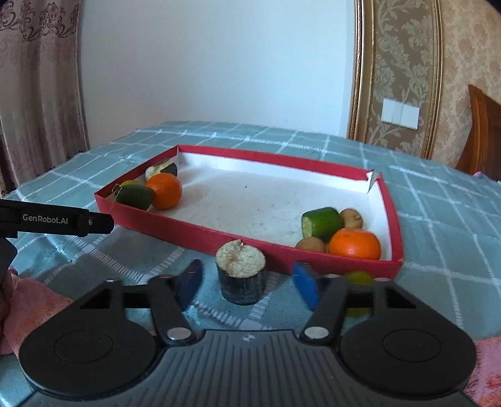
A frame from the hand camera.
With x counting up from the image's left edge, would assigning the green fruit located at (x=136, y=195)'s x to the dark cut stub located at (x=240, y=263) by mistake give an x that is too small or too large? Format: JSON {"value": "too small"}
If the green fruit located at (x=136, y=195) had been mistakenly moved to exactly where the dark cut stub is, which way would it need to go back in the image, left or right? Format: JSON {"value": "left"}
